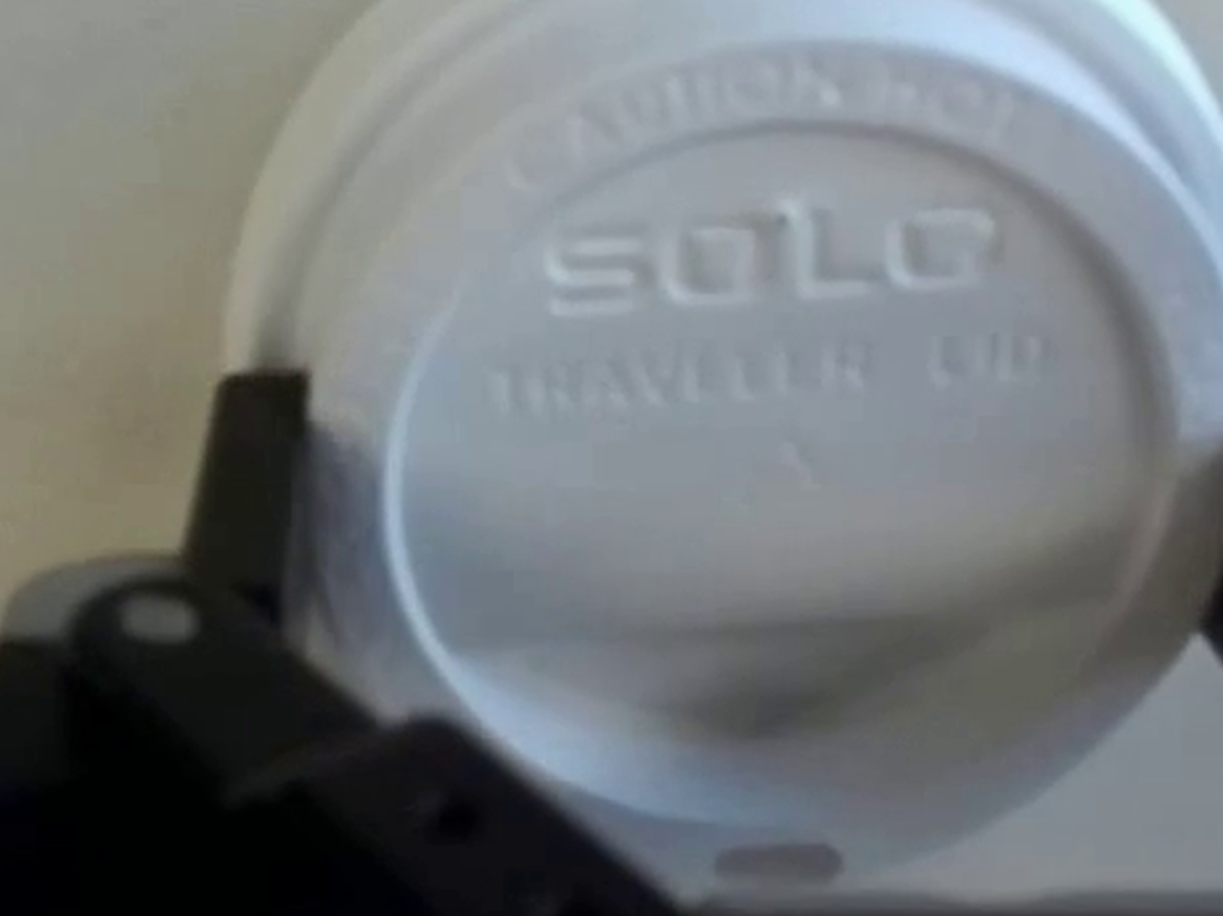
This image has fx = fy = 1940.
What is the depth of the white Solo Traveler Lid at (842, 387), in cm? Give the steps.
Physical size ≈ 8.3 cm
Endpoints: (316, 79), (1207, 600)
Size in the image = sqrt((1207 - 316)^2 + (600 - 79)^2) = 1032 px
Distance from the camera = focal length * physical size / size in the image = 1940 * 8.3 / 1032 = 15.6 cm
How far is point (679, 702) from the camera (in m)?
0.16
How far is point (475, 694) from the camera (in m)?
0.16
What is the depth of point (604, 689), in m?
0.16
